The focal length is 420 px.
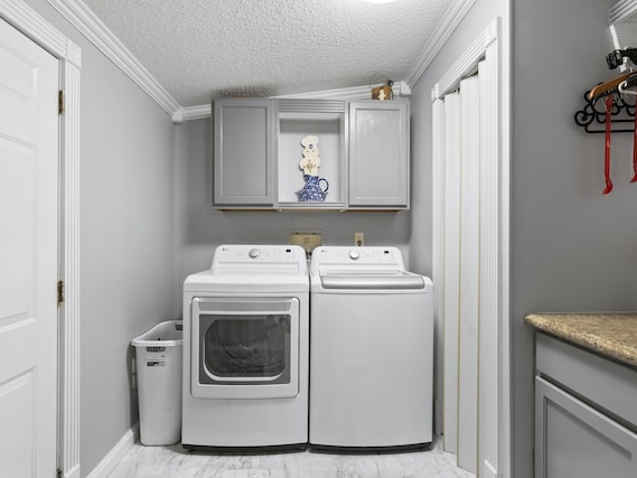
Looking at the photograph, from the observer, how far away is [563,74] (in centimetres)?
152

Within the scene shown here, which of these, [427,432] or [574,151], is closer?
[574,151]

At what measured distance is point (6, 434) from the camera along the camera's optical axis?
1375 millimetres

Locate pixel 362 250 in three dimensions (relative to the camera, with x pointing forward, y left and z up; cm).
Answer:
(281, -29, -8)

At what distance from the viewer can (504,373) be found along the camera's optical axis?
156cm

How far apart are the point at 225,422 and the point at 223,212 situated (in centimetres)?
149

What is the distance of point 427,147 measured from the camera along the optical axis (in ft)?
8.50

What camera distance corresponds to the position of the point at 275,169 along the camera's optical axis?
9.05ft

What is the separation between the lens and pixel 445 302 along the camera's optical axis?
89.9 inches

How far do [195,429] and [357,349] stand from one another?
3.26ft

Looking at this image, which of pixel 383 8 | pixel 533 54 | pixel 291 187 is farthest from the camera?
pixel 291 187

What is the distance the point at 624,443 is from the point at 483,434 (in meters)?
0.86

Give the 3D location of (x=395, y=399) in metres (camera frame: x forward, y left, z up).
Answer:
(2.28, -0.42, -0.88)

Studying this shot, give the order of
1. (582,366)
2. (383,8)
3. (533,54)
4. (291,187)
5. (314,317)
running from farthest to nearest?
(291,187) → (314,317) → (383,8) → (533,54) → (582,366)

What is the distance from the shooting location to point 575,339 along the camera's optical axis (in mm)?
1204

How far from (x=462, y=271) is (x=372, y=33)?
4.31ft

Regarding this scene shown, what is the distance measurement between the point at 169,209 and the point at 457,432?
236cm

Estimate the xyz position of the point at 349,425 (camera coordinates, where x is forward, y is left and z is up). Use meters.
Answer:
(2.28, -0.17, -1.02)

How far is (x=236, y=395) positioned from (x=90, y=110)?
1.60 metres

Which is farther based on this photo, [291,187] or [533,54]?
[291,187]

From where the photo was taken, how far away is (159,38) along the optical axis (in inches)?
82.0

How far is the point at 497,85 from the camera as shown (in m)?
1.58
